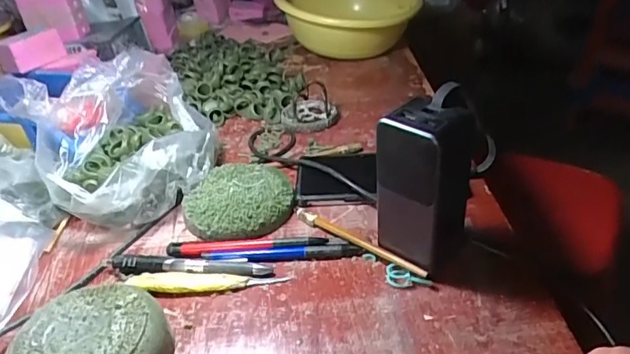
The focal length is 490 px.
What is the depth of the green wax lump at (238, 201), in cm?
48.2
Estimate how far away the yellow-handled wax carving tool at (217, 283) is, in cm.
40.5
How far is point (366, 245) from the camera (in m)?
0.422
